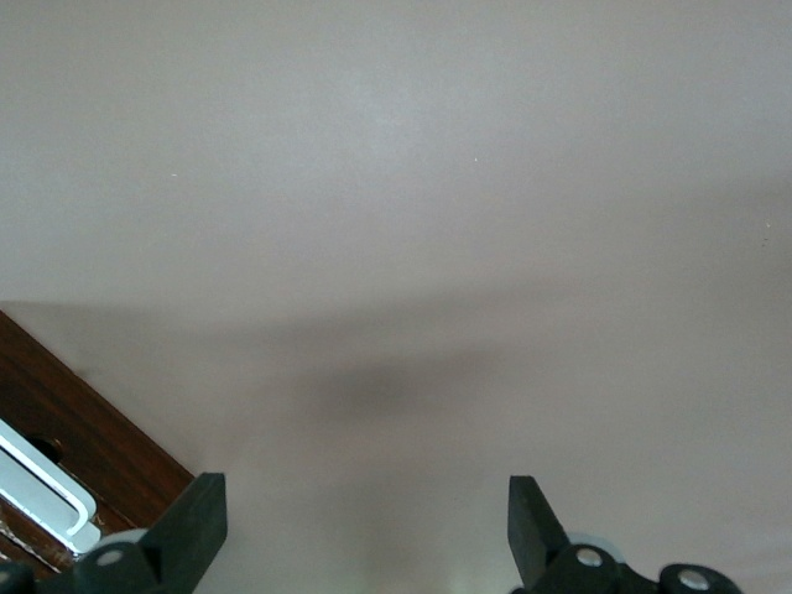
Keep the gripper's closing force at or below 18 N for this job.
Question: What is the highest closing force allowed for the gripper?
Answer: The closing force may go no higher than 18 N.

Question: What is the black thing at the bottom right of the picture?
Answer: It is one of the gripper's fingers.

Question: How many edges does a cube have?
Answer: A cube has twelve edges.

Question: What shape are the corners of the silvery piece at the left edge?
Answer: Rounded.

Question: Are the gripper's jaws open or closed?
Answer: Open.

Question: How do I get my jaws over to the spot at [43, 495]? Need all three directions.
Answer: 11.7 in to the left, 6.2 in down, 9.2 in forward

